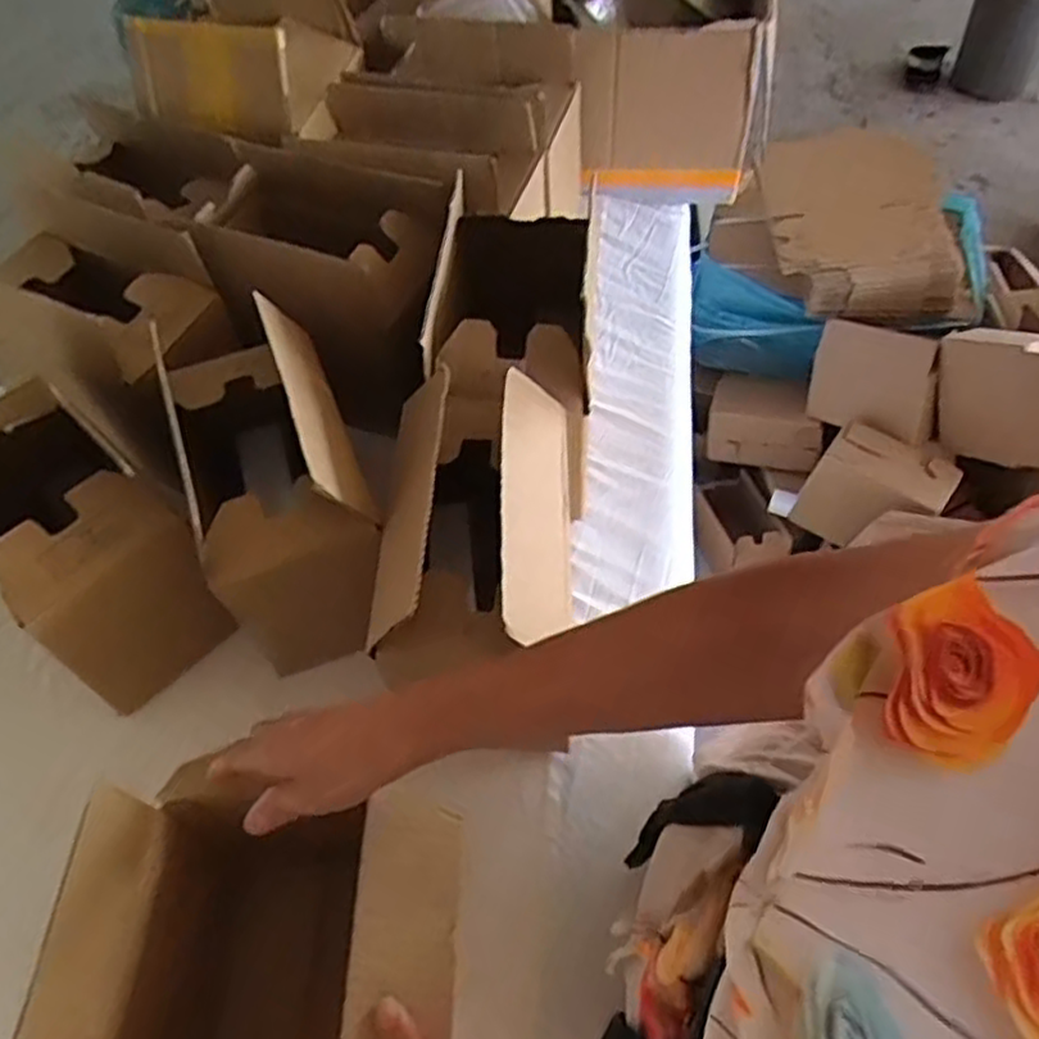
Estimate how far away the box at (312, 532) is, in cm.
67.9
